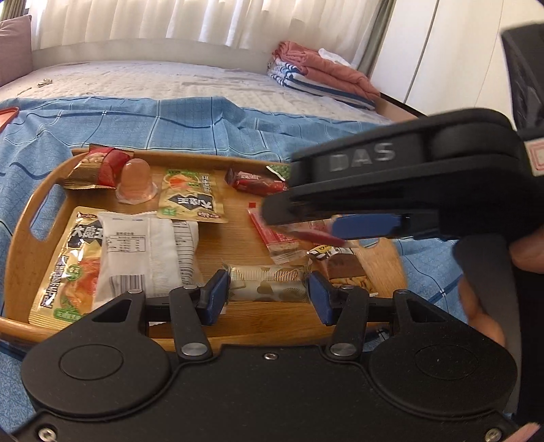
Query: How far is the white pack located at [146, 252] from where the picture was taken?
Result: 15.7 centimetres
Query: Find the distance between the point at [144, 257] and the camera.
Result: 15.3 centimetres
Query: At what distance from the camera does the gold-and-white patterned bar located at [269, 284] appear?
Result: 14.7 centimetres
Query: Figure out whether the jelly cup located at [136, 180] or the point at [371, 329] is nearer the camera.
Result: the point at [371, 329]
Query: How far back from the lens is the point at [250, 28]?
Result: 114.7 centimetres
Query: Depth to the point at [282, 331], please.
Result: 15.6 centimetres
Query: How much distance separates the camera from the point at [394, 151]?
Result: 7.0 centimetres
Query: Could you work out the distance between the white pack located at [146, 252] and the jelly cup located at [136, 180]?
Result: 11.2 centimetres
